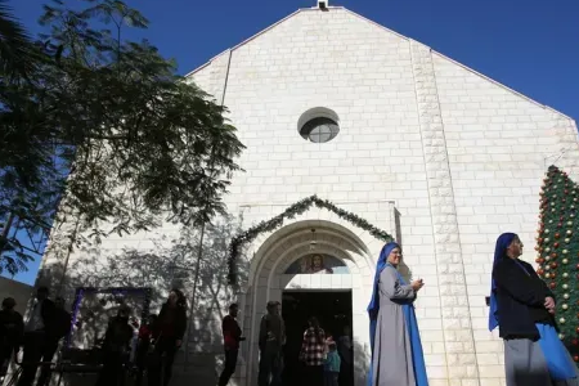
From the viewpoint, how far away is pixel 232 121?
10995 millimetres

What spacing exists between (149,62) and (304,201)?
14.0 ft

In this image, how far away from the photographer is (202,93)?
780 centimetres

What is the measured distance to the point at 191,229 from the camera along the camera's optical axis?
9.74 meters

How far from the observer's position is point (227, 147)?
7.78 m

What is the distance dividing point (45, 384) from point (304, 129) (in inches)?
305

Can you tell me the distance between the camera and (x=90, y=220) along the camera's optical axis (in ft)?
28.2

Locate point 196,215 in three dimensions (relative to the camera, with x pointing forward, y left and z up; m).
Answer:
(8.39, 1.85, -0.46)

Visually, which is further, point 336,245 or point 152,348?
point 336,245

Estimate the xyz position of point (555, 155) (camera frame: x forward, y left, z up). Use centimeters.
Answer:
(922, -642, 92)

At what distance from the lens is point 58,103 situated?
5764 mm

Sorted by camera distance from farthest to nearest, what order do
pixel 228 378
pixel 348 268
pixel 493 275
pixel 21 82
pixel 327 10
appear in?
1. pixel 327 10
2. pixel 348 268
3. pixel 228 378
4. pixel 21 82
5. pixel 493 275

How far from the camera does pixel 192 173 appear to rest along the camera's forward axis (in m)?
8.09

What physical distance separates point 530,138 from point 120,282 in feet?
34.0

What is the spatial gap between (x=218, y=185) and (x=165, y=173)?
3.56 feet

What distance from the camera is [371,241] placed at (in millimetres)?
8743

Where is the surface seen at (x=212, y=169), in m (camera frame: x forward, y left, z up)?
(8.13, 1.48, 0.47)

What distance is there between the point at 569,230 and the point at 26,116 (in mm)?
8549

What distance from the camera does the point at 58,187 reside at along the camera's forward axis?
806 centimetres

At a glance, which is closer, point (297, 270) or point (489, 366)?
point (489, 366)

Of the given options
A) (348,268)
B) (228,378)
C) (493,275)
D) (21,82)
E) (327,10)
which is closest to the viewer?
(493,275)

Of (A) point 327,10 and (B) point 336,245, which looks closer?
(B) point 336,245

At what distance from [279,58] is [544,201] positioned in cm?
794
